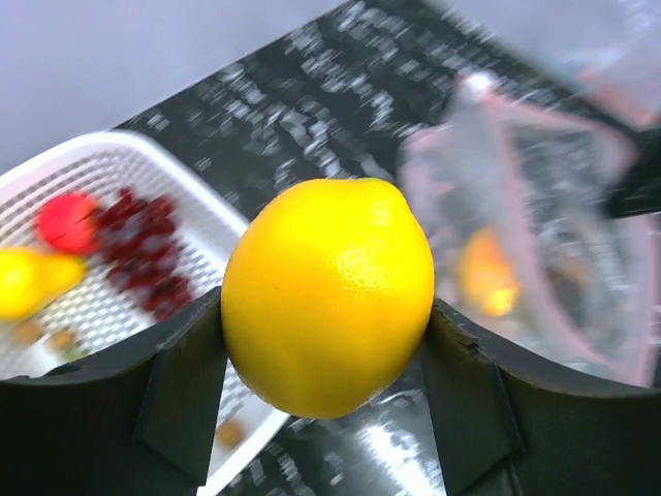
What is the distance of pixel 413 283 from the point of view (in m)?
0.112

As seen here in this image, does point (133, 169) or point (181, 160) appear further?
point (181, 160)

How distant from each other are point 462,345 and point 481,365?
1.3 cm

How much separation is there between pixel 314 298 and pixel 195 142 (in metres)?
0.490

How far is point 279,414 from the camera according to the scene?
30.0cm

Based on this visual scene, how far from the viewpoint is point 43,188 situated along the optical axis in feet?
1.363

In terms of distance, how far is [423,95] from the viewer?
0.592 m

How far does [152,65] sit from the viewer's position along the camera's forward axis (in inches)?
20.73

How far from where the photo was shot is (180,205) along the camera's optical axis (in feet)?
1.436

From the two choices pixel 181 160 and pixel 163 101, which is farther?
pixel 163 101

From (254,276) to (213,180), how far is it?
42.5 centimetres

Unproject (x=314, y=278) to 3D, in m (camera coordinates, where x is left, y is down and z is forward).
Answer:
(0.005, 0.007, 0.105)

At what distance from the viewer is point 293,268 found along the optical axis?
10.7 cm

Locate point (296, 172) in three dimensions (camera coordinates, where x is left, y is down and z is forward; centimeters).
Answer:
(4.5, -10.2, 51.7)

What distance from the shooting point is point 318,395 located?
0.113 meters

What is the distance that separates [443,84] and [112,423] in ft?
2.108

